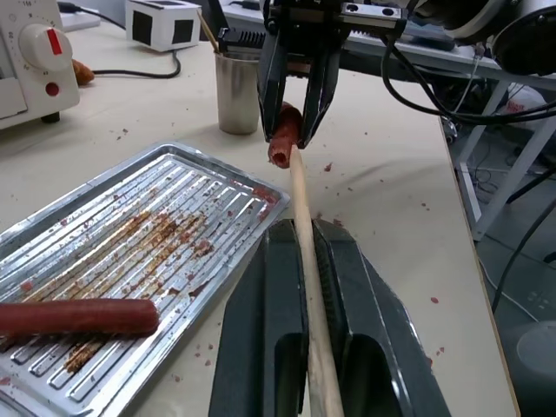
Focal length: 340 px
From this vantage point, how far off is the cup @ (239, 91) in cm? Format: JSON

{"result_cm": 37.2}

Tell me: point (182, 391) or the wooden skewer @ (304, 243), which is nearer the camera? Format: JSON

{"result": "wooden skewer @ (304, 243)"}

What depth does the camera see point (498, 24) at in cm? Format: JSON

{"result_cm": 26.5}

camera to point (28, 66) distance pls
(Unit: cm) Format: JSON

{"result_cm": 30.9}

